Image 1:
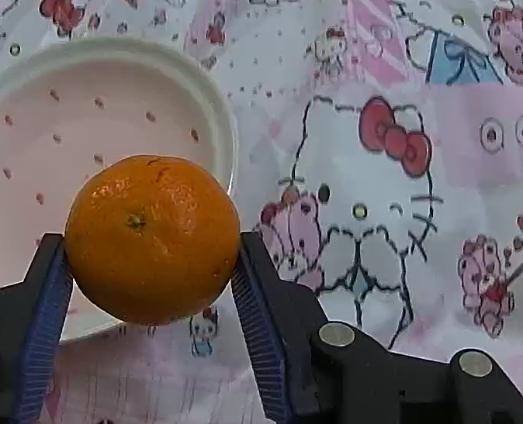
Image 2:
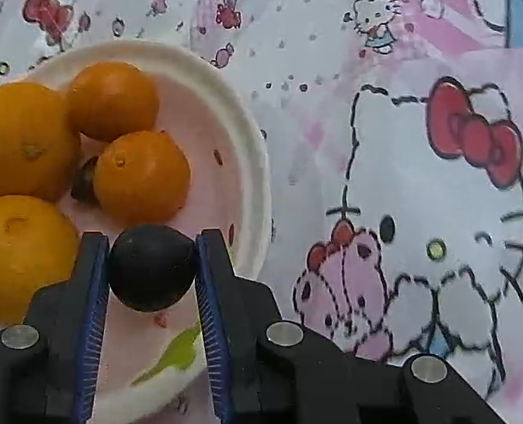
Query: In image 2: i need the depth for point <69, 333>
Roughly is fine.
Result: 8 cm
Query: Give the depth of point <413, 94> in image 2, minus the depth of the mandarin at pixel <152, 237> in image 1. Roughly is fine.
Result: 8 cm
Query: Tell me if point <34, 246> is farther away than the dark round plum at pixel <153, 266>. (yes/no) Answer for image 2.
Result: yes
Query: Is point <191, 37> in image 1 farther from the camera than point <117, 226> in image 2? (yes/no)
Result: yes
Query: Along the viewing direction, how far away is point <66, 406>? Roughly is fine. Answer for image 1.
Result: 21 cm
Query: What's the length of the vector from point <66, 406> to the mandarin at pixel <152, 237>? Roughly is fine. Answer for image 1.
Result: 16 cm
